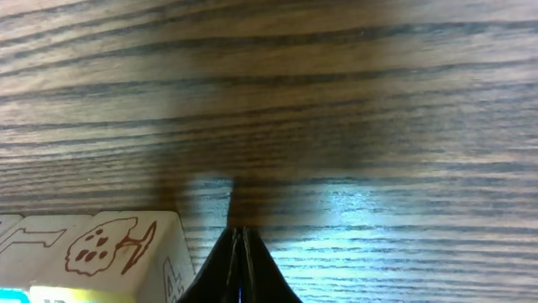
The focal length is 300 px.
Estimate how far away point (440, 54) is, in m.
0.07
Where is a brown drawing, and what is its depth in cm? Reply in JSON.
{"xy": [94, 248], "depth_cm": 8.4}
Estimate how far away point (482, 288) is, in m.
0.09
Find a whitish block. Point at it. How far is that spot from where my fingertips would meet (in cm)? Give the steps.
Where the fingertips would meet: at (238, 245), depth ~ 9.5 cm
Whitish block: at (124, 264), depth ~ 7.6 cm
Forward = object depth - fingertip depth = 7.6 - 9.5 = -1.9 cm
Right of the fingertips ~ -2.9 cm
Down from the fingertips ~ -0.2 cm
Total distance = sqrt(forward**2 + right**2 + down**2) = sqrt((-1.9)**2 + (-2.9)**2 + (-0.2)**2) = 3.5 cm
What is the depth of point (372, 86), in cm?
7.1
